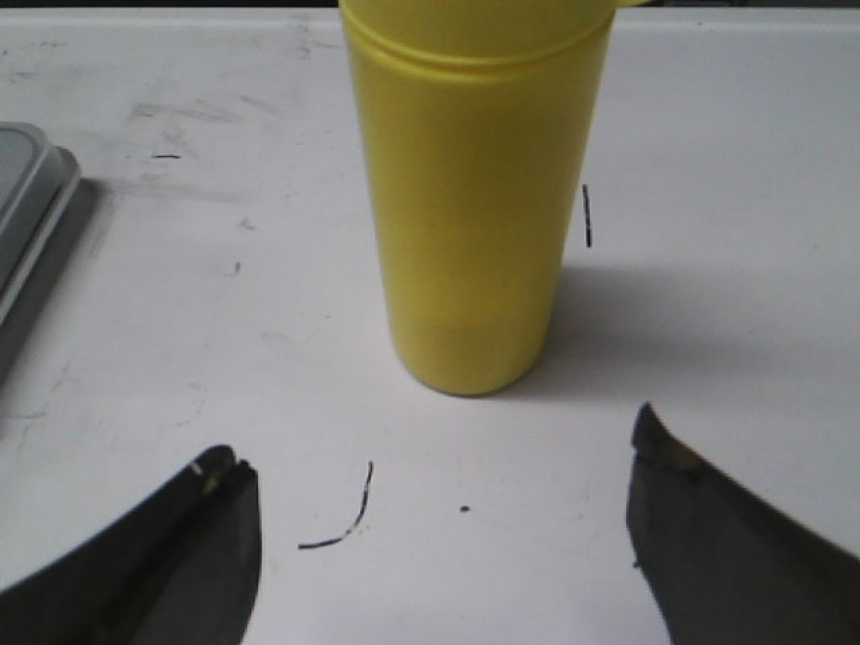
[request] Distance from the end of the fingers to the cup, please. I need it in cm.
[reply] 8.0 cm
